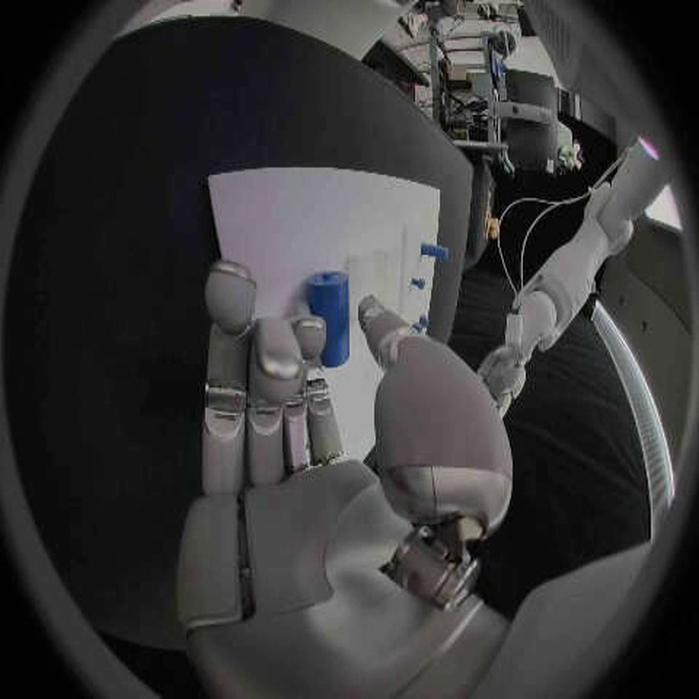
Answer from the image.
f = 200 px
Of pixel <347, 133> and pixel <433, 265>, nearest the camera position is pixel <347, 133>.
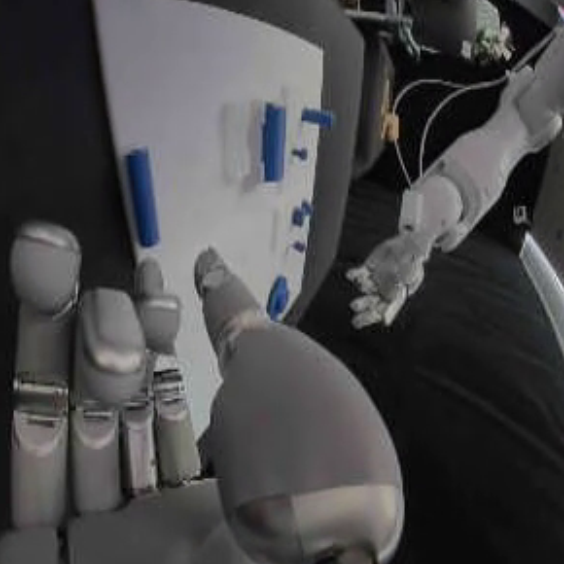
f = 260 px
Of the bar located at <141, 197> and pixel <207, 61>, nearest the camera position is the bar located at <141, 197>.
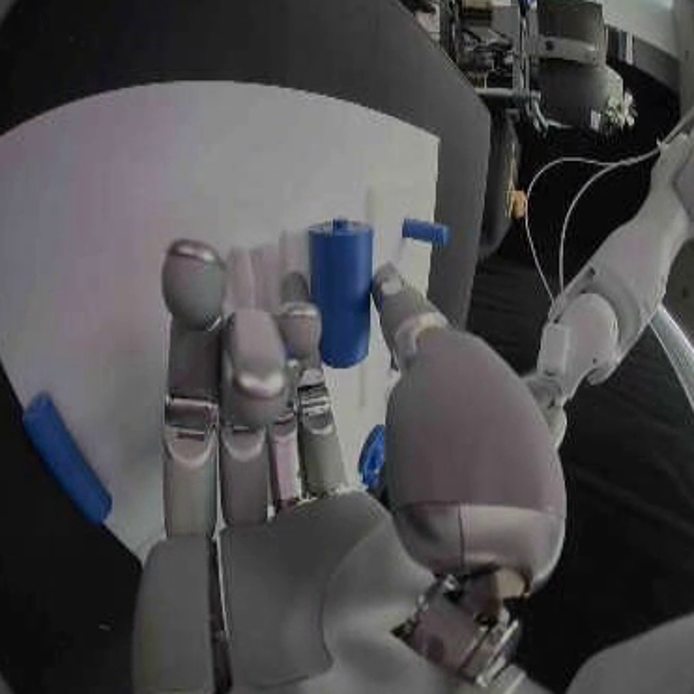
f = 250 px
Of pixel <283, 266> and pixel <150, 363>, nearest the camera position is pixel <150, 363>.
